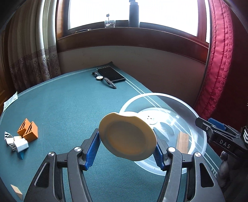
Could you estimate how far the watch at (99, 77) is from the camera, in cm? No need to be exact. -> 39
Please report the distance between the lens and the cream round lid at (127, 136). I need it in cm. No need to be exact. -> 9
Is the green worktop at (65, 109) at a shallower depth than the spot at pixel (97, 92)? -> yes
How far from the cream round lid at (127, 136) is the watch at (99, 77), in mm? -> 353
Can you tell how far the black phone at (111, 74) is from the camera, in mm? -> 409
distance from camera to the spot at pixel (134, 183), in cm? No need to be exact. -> 13
